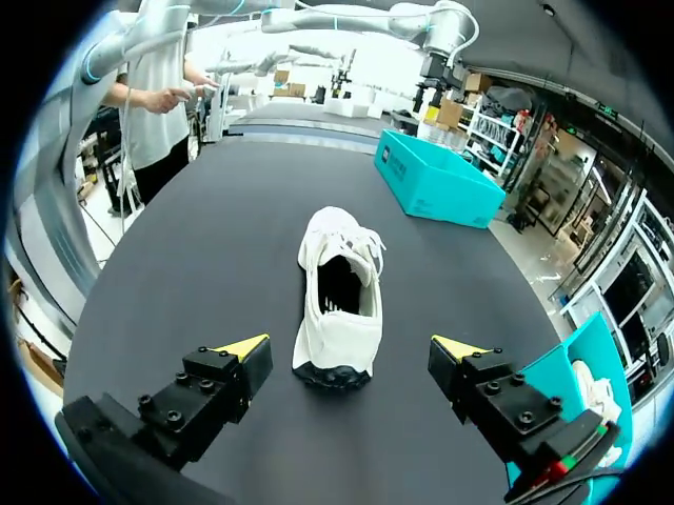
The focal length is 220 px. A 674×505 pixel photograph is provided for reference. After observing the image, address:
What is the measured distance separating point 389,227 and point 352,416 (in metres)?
0.372

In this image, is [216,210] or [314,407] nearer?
[314,407]

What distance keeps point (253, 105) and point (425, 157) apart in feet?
12.851

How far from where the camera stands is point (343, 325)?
168 millimetres

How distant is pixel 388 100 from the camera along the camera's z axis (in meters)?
3.243

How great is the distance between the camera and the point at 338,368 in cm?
17.2

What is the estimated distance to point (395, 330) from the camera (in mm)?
291

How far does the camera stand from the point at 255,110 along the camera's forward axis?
141.1 cm

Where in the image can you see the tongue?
[343,247]

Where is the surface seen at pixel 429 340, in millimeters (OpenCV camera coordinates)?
(111, 117, 289)

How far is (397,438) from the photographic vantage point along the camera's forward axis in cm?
18.3

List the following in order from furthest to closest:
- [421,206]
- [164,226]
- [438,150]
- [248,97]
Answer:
[248,97]
[438,150]
[421,206]
[164,226]

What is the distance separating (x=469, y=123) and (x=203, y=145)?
14.115 ft

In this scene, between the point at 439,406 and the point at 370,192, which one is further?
the point at 370,192

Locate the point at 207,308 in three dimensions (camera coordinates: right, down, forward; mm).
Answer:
(-192, 66, 245)

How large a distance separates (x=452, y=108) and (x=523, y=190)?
174.2 centimetres

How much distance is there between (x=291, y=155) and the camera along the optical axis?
685 millimetres

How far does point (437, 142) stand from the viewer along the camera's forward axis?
7.887ft
